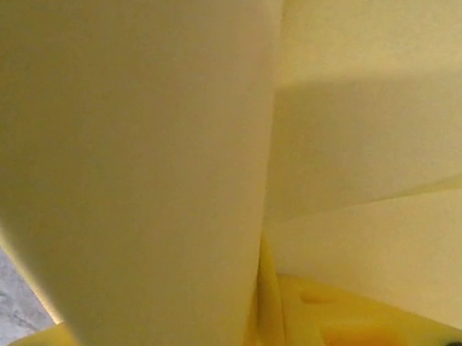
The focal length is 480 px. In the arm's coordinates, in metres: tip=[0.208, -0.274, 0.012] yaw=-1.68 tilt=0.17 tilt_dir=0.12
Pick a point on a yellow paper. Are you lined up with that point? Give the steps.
Yellow paper: at (434, 150)
Where the gripper would land: (239, 298)
Offset right in the picture ≈ 0.034 m
Offset up in the picture ≈ 0.032 m
Picture right, in the arm's axes = (cos(yaw), sin(yaw)) = (cos(-1.68), sin(-1.68)) = (-0.109, -0.994)
Picture up, in the arm's axes = (-sin(yaw), cos(yaw)) = (0.994, -0.109)
Move = offset right × picture right + offset up × picture up = 0.034 × (-0.109, -0.994) + 0.032 × (0.994, -0.109) = (0.028, -0.037) m
New position = tip + move = (0.208, -0.274) + (0.028, -0.037) = (0.236, -0.311) m
Distance to move = √(0.028² + (-0.037)²) = 0.046 m
Lined up (within 0.02 m)? 0.046 ≥ 0.02, so no
